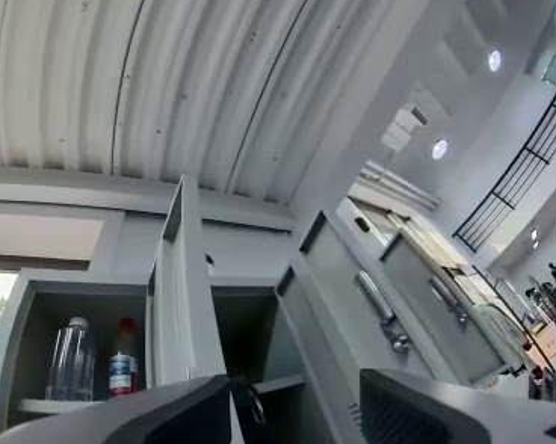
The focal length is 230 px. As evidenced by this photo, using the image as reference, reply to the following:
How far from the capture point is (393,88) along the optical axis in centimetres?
117.2

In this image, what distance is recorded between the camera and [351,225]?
2403mm

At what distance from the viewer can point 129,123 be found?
1.118 meters

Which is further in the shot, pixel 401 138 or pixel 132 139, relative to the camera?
pixel 401 138

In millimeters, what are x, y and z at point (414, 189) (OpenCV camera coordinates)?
(3679, -990, 5677)

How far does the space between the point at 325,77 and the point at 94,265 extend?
1588mm

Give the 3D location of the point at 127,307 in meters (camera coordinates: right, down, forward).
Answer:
(-0.310, 0.163, 0.397)

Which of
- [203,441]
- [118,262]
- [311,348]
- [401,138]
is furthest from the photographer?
[401,138]

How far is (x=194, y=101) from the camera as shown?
1.190 m

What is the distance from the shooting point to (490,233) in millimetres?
4644

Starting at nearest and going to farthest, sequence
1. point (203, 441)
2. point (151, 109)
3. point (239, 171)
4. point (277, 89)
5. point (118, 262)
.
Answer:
point (203, 441) → point (118, 262) → point (151, 109) → point (277, 89) → point (239, 171)

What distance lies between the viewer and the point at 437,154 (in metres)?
5.339

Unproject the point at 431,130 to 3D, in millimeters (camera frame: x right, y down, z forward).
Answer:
(3798, -2457, 5049)

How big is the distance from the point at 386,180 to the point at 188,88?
5.074 m

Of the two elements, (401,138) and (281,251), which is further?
(401,138)

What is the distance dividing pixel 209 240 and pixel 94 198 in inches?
26.94

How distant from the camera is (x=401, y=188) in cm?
546.9

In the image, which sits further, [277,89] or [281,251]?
[281,251]

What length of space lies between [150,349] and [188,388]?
0.333 m

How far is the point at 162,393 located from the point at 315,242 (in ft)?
1.360

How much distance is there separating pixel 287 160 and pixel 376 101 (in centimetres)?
68.5

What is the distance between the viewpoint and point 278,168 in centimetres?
161.9

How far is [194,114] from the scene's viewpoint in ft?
4.026
